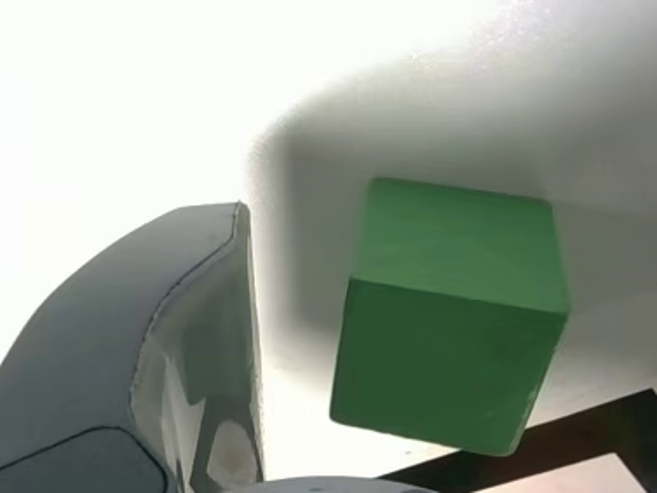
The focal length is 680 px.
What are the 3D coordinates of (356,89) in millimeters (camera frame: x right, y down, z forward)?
(6, -33, 149)

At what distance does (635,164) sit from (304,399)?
10.9 cm

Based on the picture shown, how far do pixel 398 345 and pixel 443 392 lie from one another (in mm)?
14

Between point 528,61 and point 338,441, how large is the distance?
126mm

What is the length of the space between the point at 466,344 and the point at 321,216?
53mm

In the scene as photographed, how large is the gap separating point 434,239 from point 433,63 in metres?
0.036

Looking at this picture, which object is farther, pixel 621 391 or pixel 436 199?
pixel 621 391

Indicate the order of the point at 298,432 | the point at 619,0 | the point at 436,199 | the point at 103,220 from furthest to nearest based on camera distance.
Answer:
the point at 298,432 → the point at 103,220 → the point at 436,199 → the point at 619,0

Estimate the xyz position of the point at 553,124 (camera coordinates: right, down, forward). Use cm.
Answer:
(4.5, -2.5, 14.7)

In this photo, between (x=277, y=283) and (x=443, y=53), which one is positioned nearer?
(x=443, y=53)

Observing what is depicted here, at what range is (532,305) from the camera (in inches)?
4.96

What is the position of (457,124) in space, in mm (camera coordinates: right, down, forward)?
(27, -26, 150)

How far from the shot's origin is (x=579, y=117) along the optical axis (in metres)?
0.145

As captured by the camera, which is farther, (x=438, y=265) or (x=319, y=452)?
(x=319, y=452)

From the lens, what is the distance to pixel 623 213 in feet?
0.511

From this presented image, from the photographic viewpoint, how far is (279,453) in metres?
0.221

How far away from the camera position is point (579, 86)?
0.466ft

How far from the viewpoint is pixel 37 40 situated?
0.153 m

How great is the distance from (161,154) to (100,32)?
0.103 ft

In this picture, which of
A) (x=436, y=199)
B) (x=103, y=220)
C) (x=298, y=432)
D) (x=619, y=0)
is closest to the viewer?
(x=619, y=0)

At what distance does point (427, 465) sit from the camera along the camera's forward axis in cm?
21.2

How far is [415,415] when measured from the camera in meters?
0.143

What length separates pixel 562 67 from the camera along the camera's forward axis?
14.0 cm
